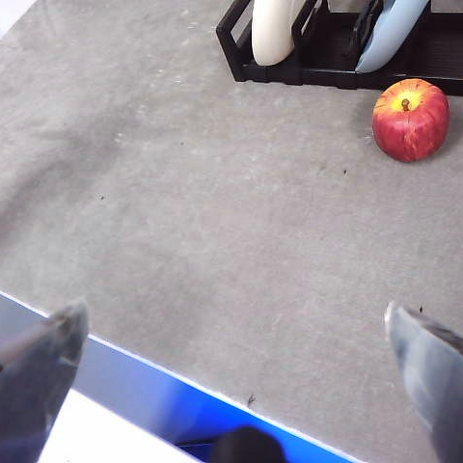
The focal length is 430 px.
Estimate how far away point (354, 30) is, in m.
0.507
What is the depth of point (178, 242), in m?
0.478
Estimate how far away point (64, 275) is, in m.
0.505
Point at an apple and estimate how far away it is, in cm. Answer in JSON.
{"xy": [410, 113], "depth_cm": 39.4}
